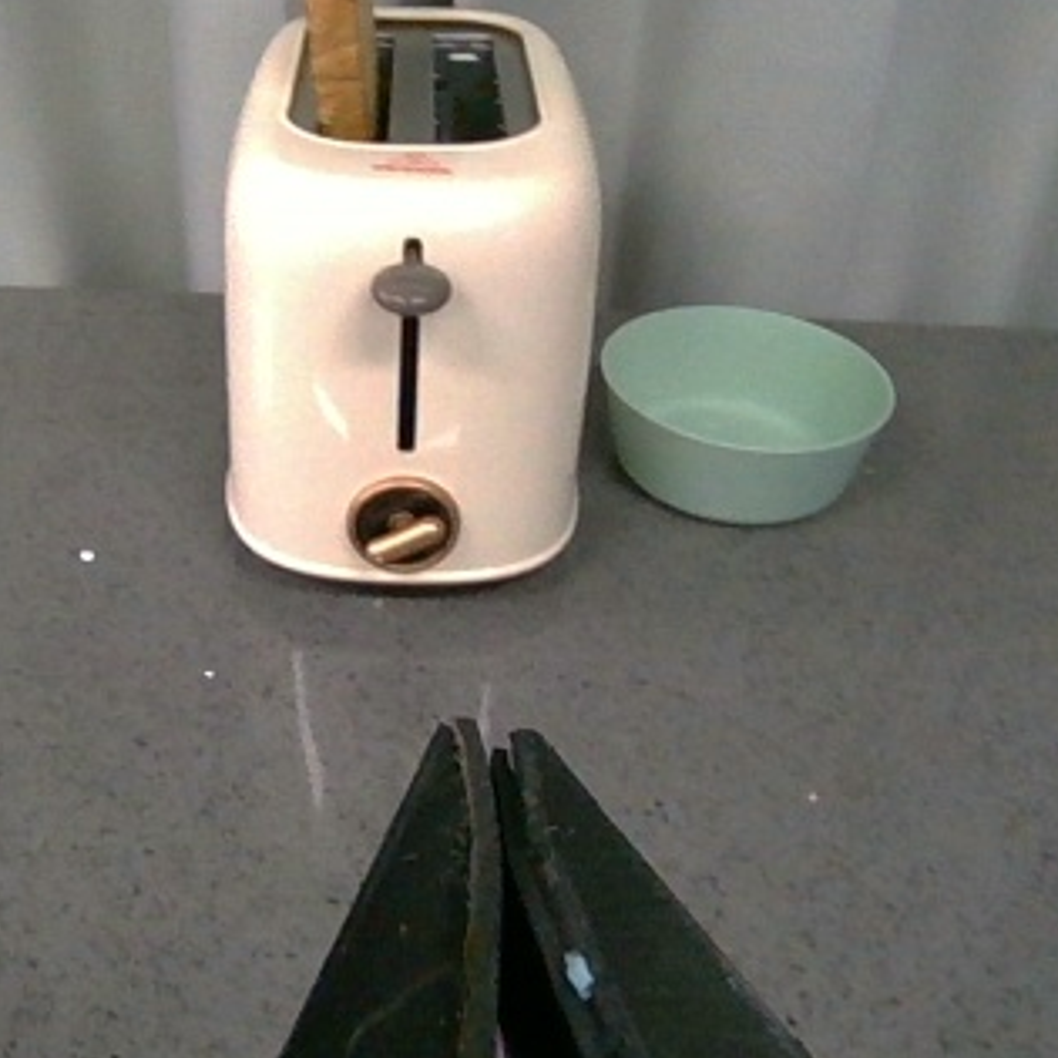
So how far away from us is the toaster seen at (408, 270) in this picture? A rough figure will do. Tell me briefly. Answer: The camera sees the toaster seen at (408, 270) at a depth of 0.40 metres.
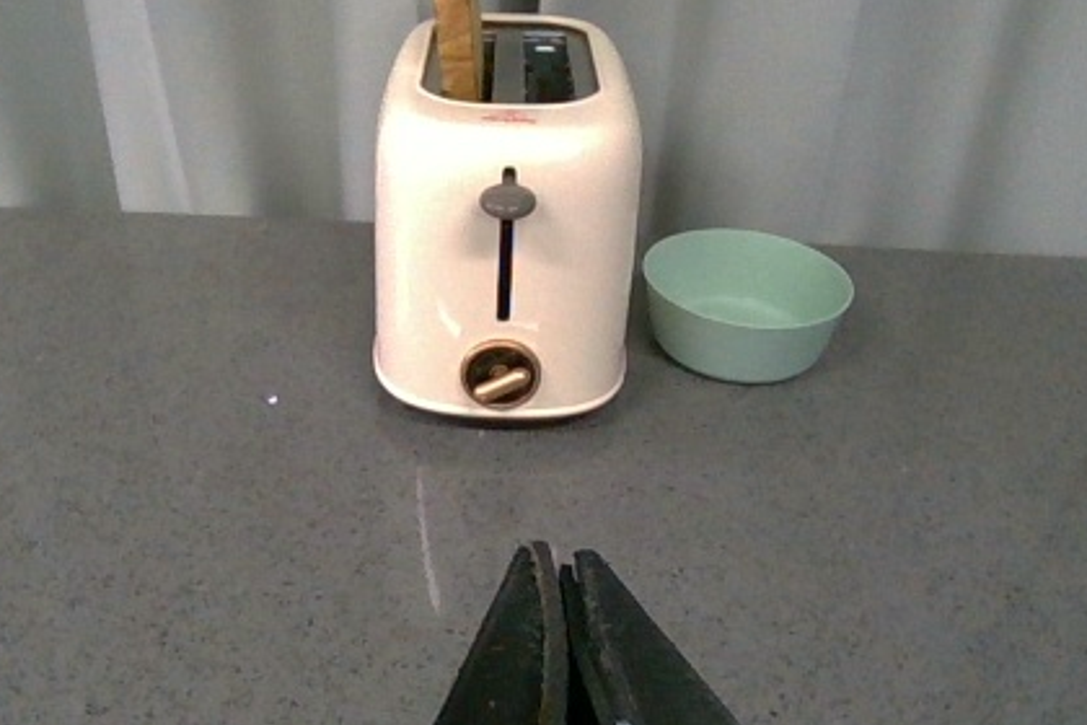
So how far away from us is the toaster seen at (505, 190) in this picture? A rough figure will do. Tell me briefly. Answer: The camera sees the toaster seen at (505, 190) at a depth of 0.44 metres.
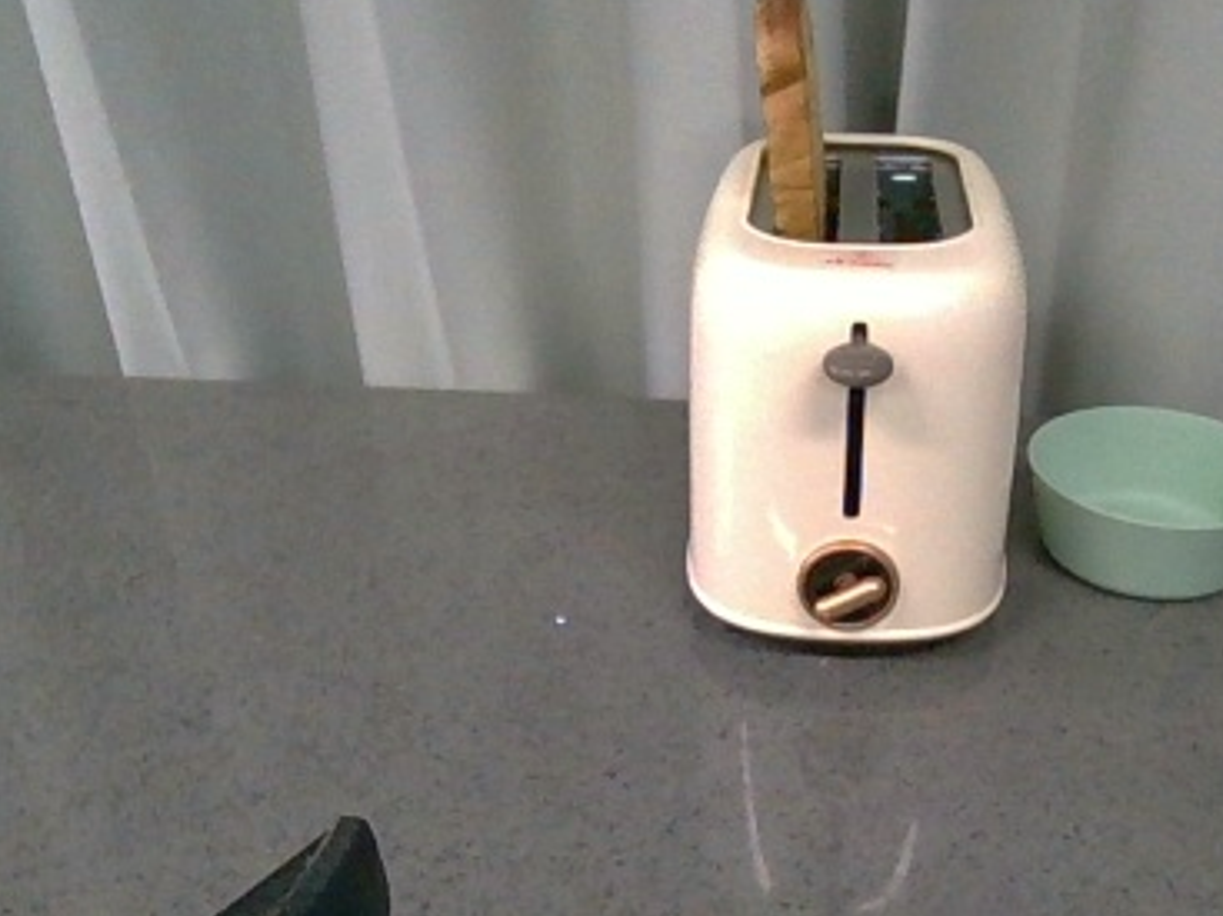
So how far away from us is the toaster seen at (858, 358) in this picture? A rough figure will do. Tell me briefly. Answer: The camera sees the toaster seen at (858, 358) at a depth of 0.46 metres.
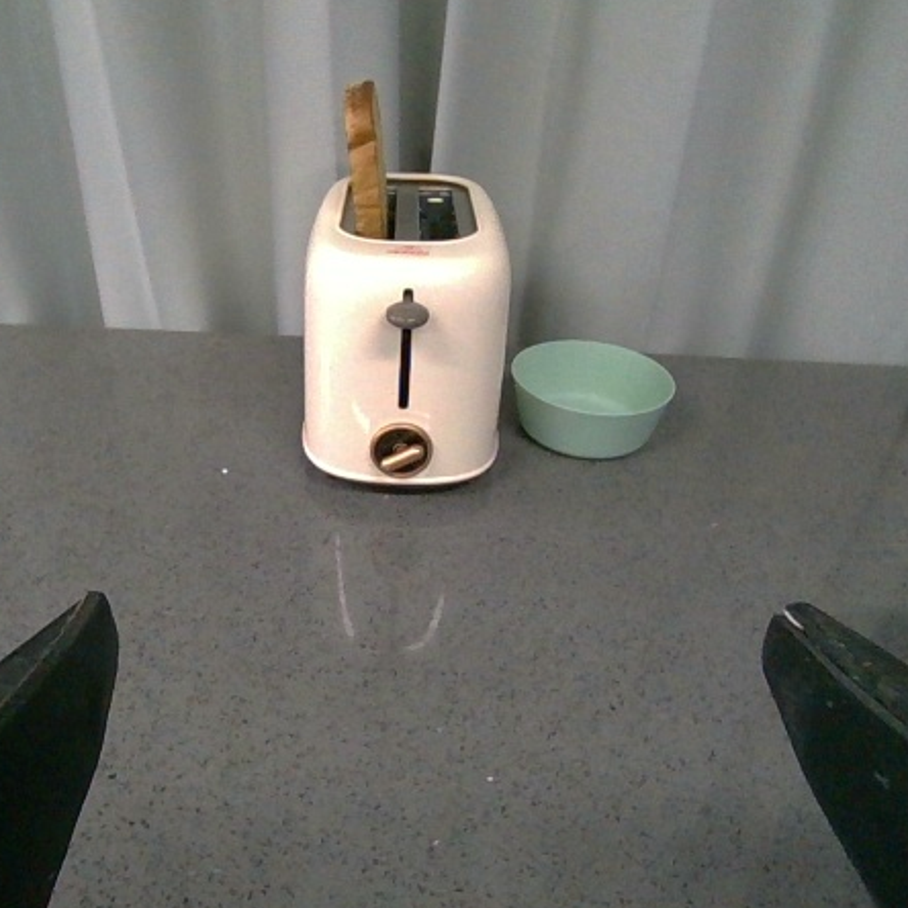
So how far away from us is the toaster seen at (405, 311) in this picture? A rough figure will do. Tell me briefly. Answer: The camera sees the toaster seen at (405, 311) at a depth of 0.46 metres.
